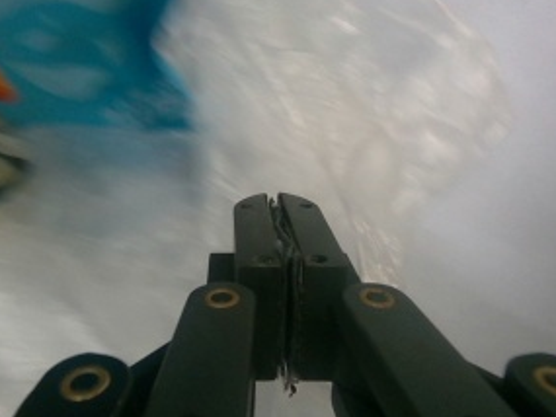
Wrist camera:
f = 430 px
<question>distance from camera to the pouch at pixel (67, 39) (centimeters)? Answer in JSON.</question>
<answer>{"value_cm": 12}</answer>
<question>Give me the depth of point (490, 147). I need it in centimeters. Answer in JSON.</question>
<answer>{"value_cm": 16}</answer>
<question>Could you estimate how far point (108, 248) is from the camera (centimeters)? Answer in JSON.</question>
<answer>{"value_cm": 15}</answer>
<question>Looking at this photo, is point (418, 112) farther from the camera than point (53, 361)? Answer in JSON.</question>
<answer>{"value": true}</answer>
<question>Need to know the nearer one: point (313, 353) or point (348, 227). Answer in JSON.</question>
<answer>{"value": "point (313, 353)"}</answer>
